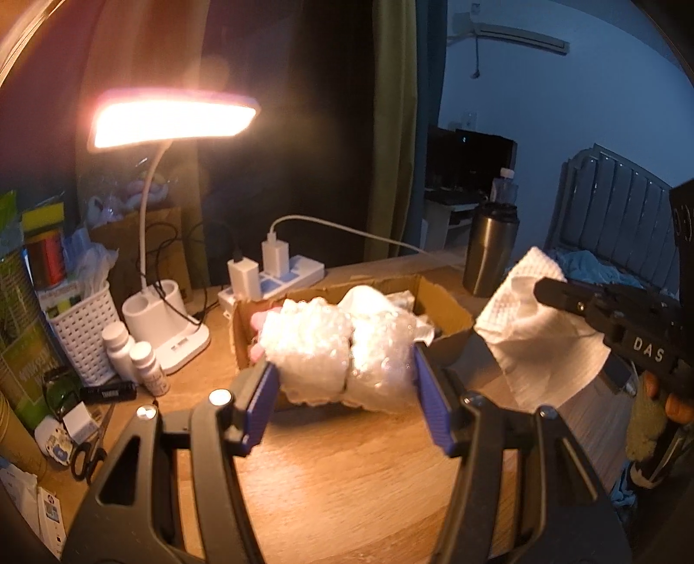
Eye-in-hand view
<question>Quick one: depth of the surface at x=429, y=377, in mm?</question>
<answer>Looks like 91 mm.</answer>
<question>How far does the surface at x=486, y=73 lie from the point of view of this shot, in mm?</question>
<answer>Approximately 1359 mm.</answer>
<question>Checking: how far is the surface at x=398, y=348 from my camera right now, in mm?</question>
<answer>Estimated at 112 mm.</answer>
<question>How far back from the lens is the surface at x=319, y=145, in mm?</question>
<answer>Its depth is about 802 mm.</answer>
<question>Report the depth value at the surface at x=296, y=461. (Unit: mm)</question>
<answer>Its depth is about 197 mm.</answer>
<question>What's the distance to the surface at x=317, y=329 from the camera position, in mm?</question>
<answer>Maybe 112 mm.</answer>
